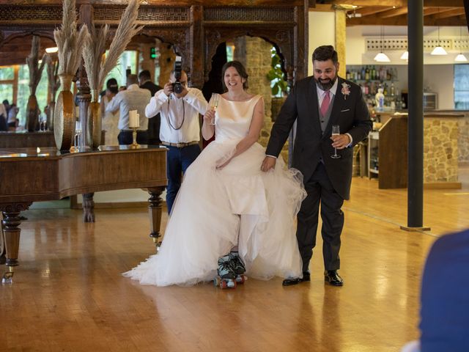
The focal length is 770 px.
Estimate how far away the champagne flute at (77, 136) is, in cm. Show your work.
Edges: (79, 121), (76, 150)
Actual span: about 27.3 cm
Span in the image = sqrt((79 - 76)^2 + (150 - 121)^2) = 29 px
Depth = focal length * actual span / span in the image = 770 * 27.3 / 29 = 724.9 cm
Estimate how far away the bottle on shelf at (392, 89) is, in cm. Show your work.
Edges: (391, 81), (391, 97)
Actual span: about 37.0 cm
Span in the image = 97 - 81 = 16 px
Depth = focal length * actual span / span in the image = 770 * 37.0 / 16 = 1780.6 cm
